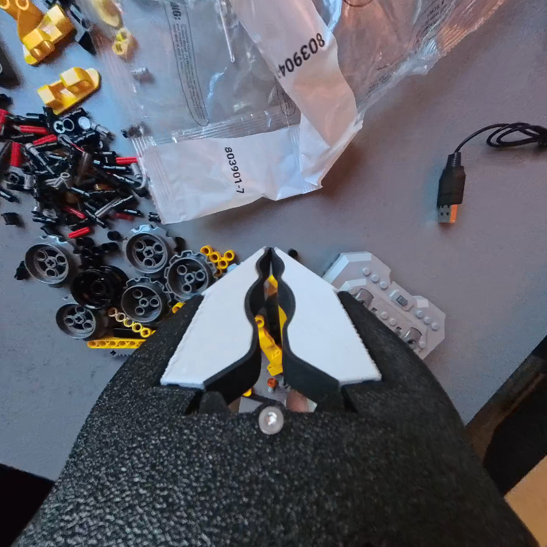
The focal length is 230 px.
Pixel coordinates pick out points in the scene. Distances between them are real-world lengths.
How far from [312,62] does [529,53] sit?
17.6 centimetres

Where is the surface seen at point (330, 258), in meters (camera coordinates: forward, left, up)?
(0.187, -0.047, 0.012)

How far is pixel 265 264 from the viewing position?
12.4 centimetres

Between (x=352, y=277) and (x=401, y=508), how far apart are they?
0.413 ft

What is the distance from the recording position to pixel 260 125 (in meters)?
0.160

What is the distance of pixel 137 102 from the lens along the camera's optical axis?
0.156 meters

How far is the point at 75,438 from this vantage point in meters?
0.219

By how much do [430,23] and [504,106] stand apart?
8.8 cm

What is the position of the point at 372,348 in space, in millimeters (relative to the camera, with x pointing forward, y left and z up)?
(73, -32, -24)

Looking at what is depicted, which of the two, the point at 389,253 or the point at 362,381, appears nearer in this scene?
the point at 362,381

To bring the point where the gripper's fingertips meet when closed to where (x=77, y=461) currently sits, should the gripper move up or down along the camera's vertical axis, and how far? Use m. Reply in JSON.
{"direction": "down", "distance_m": 0.054}

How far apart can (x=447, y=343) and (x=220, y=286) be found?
0.724ft

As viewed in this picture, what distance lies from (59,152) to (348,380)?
0.733ft

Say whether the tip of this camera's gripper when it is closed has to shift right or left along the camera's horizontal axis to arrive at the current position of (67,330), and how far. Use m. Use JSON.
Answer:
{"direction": "left", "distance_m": 0.161}

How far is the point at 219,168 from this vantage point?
0.467 feet

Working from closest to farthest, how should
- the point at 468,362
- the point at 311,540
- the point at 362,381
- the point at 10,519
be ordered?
the point at 311,540 → the point at 362,381 → the point at 468,362 → the point at 10,519

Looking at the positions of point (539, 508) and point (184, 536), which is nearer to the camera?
point (184, 536)

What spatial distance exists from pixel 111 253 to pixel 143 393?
157 millimetres

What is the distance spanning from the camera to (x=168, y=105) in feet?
0.514

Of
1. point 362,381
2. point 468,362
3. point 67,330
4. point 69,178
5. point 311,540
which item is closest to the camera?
point 311,540

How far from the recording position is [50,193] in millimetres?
162

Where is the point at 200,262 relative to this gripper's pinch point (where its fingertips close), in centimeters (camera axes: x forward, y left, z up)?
(1.0, 5.1, -0.6)

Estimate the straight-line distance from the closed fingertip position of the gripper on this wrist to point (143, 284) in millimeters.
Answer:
101

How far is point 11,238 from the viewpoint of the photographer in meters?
0.174

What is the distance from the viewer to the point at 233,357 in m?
0.070

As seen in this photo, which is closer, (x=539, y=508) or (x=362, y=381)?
(x=362, y=381)

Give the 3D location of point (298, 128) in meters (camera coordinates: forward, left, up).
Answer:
(0.163, -0.018, 0.103)
